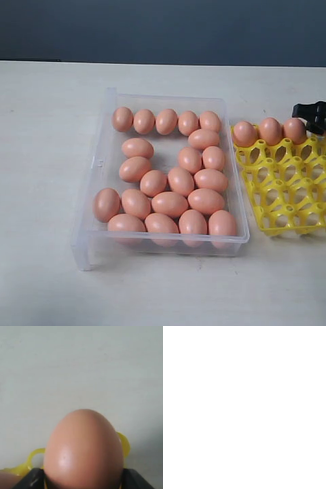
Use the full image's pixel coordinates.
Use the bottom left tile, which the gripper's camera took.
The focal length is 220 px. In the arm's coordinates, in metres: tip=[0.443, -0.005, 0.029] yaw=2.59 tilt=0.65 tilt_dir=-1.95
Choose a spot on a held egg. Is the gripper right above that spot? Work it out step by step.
Held egg: pixel (83, 448)
Spot straight below the gripper: (84, 483)
Error right in the image ≈ 0.001 m
Error up in the image ≈ 0.015 m
Image right, in the arm's axes = (cos(yaw), sin(yaw)) = (cos(2.59), sin(2.59)) = (-0.852, 0.524)
Image up, in the arm's axes = (-sin(yaw), cos(yaw)) = (-0.524, -0.852)
Move = error right × image right + error up × image up = 0.001 × (-0.852, 0.524) + 0.015 × (-0.524, -0.852) = (-0.009, -0.012) m
Target = tip + move = (0.443, -0.005) + (-0.009, -0.012) = (0.434, -0.017) m
Length of the move = √((-0.009)² + (-0.012)²) = 0.015 m
Lined up (within 0.02 m)? 0.015 < 0.02, so yes
